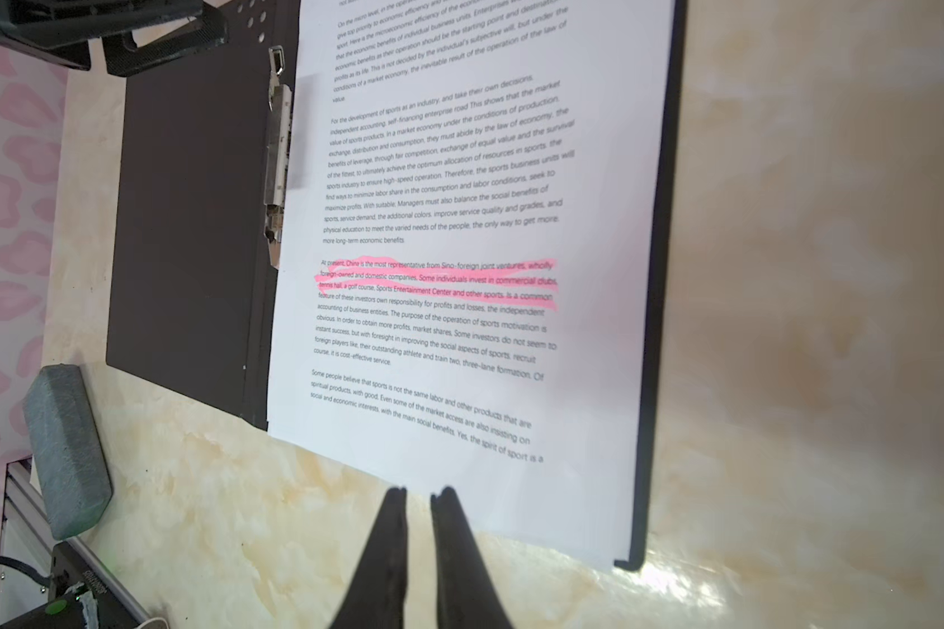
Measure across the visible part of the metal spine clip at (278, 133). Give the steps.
Real span ~ 14.6 cm
Opposite edges: (274, 266), (281, 47)
Span in pixels = sqrt((281 - 274)**2 + (266 - 47)**2) = 219 px
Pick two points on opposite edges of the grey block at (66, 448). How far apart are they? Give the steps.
Real span ~ 16.4 cm
Opposite edges: (48, 366), (85, 530)
Span in pixels = sqrt((85 - 48)**2 + (530 - 366)**2) = 168 px
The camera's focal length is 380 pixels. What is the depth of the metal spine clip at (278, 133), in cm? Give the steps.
Depth = focal length * real span / span in pixels = 380 * 14.6 / 219 = 25.3 cm
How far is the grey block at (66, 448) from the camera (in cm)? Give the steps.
Depth = focal length * real span / span in pixels = 380 * 16.4 / 168 = 37.1 cm
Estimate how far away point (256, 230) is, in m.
0.278
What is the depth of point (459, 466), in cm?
18.4
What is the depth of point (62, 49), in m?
0.199
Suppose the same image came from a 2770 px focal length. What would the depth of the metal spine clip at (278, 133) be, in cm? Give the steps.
Depth = focal length * real span / span in pixels = 2770 * 14.6 / 219 = 184.7 cm
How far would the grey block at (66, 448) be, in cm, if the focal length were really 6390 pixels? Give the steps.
Depth = focal length * real span / span in pixels = 6390 * 16.4 / 168 = 623.8 cm
